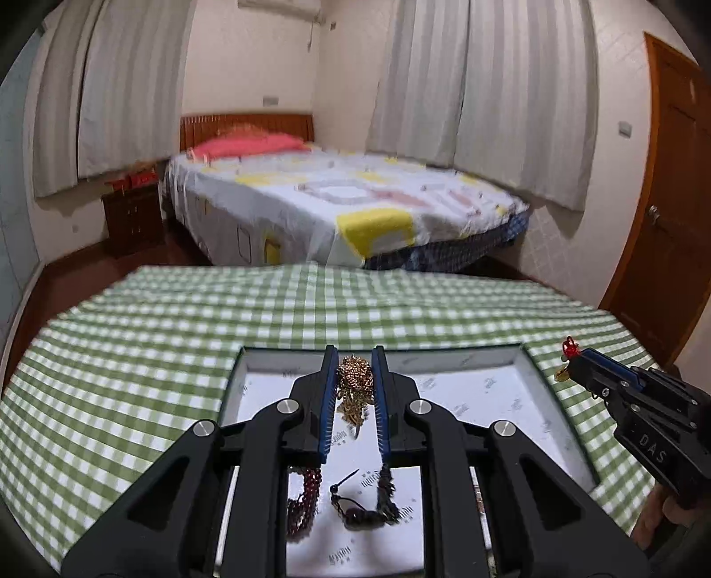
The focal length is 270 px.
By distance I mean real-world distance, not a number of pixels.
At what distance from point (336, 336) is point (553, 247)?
5.232 feet

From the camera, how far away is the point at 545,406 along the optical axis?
22.6 cm

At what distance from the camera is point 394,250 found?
59.8 centimetres

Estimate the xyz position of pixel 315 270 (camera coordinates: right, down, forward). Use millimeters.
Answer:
(-70, -29, 472)

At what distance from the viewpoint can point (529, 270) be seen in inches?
58.46

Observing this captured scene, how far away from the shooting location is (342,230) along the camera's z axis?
48.8 cm

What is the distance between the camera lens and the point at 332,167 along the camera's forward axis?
1142 mm

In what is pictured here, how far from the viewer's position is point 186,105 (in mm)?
1545

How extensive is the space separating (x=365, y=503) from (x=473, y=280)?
0.47 metres

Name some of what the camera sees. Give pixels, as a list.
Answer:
- bunched gold chain (354, 376)
- dark beaded tasselled string (367, 515)

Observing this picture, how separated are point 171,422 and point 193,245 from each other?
5.737 feet

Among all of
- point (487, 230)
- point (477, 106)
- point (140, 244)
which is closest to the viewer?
point (487, 230)

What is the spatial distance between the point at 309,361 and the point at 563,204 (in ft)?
5.16

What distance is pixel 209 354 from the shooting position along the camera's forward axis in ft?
0.91

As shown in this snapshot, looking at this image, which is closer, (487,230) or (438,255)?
(438,255)

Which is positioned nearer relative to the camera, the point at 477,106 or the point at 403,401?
the point at 403,401

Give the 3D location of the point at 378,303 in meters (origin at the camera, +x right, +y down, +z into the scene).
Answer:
(0.032, 0.022, 0.380)

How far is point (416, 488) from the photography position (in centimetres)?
17.2
